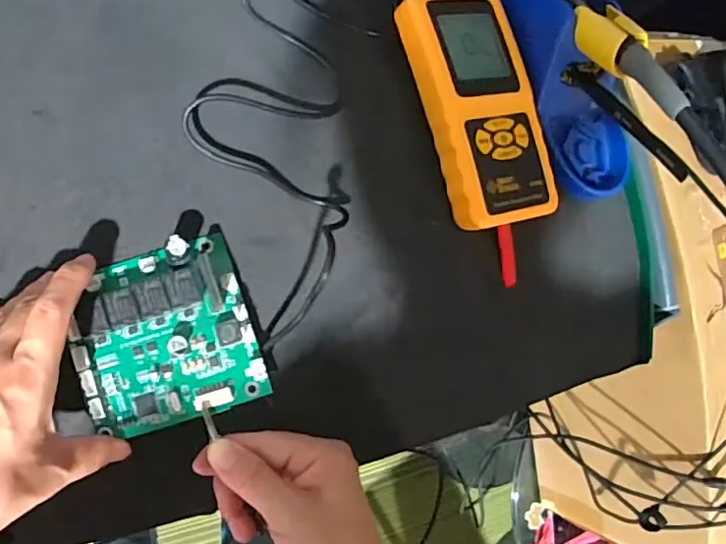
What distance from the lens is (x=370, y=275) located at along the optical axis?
0.35m

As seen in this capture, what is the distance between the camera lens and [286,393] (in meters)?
0.34

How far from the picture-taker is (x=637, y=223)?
0.42 m

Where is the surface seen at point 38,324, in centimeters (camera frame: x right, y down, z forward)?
(-13.6, 2.0, 22.8)

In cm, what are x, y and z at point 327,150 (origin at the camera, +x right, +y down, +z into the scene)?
(-1.8, -6.9, 34.2)

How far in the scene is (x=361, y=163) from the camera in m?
0.35

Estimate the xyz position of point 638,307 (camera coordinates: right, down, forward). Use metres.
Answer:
(0.209, 0.018, 0.417)

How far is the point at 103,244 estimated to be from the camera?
298 millimetres

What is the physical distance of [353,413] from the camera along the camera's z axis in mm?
347

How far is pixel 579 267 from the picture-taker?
1.313 feet

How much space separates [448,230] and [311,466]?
16.6 cm

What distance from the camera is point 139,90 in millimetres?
307

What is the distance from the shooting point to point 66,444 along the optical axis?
24.1 cm
